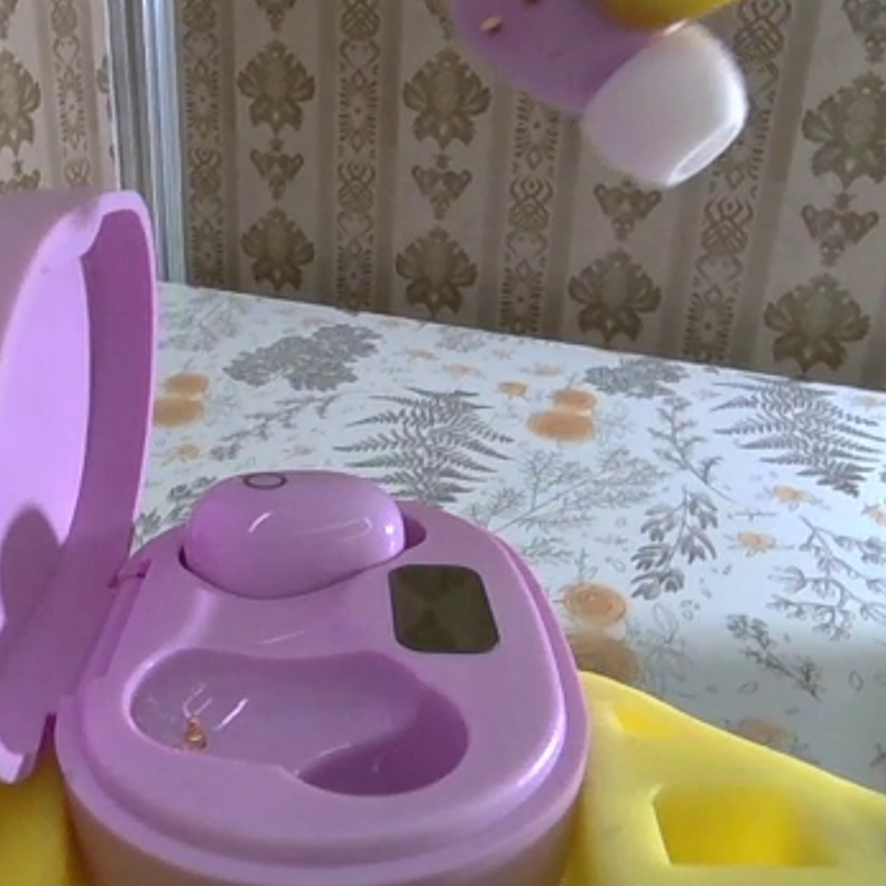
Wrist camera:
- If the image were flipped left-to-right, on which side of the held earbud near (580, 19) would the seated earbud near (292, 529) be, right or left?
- Right.
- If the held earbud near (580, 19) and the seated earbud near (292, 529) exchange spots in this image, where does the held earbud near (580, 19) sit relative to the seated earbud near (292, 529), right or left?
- Left.
